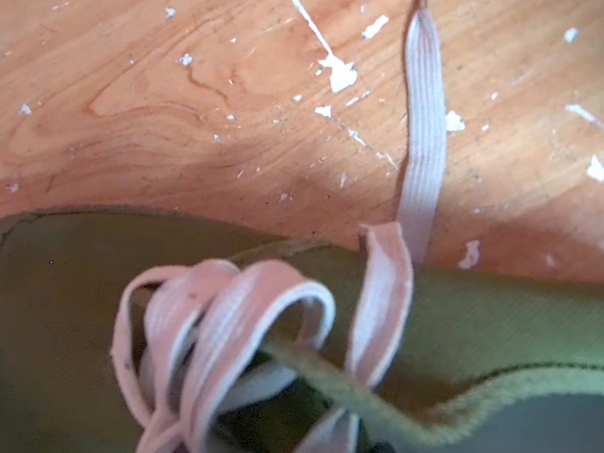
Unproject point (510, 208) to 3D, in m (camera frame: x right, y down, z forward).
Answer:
(0.073, -0.006, 0.169)

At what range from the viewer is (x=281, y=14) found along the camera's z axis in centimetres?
17.2

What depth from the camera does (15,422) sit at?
135 mm

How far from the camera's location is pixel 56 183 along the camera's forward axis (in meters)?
0.174

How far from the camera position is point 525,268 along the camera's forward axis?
168 mm

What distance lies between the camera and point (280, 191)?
6.75 inches

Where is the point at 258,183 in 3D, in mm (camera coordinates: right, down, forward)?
(-16, -15, 172)

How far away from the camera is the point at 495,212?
16.9 cm

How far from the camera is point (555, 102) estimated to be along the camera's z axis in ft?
0.555

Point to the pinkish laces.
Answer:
(229, 317)

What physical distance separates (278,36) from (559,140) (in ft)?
0.348

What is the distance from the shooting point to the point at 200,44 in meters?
0.173

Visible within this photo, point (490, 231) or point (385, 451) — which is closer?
point (385, 451)

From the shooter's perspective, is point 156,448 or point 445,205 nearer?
point 156,448

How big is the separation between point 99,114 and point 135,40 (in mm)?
30

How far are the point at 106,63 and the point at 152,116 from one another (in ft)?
0.088

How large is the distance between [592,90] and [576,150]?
21 mm
